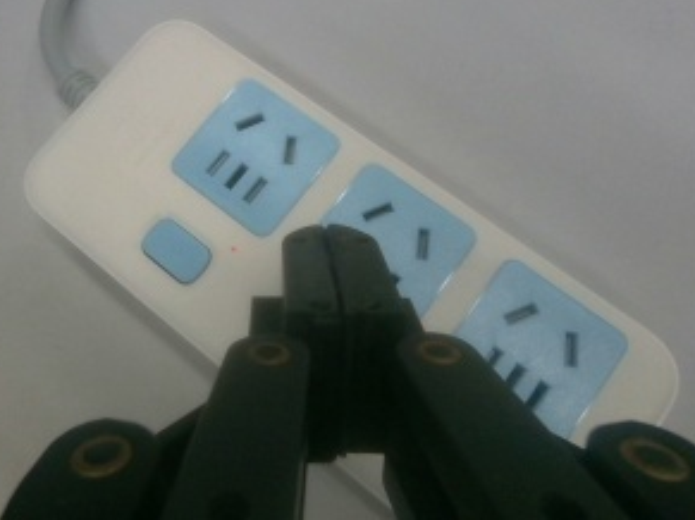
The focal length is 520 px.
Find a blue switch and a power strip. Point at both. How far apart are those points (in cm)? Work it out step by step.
Blue switch: at (175, 249), depth ≈ 13.4 cm
Power strip: at (132, 187), depth ≈ 13.9 cm
Offset in the image plane ≈ 2.1 cm
Depth offset = 13.9 - 13.4 = 0.5 cm
Total distance = √(offset in the image plane² + depth offset²) = √(2.1² + 0.5²) = 2.2 cm
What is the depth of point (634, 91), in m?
0.167
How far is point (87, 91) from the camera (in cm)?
15.6
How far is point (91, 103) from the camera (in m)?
0.146
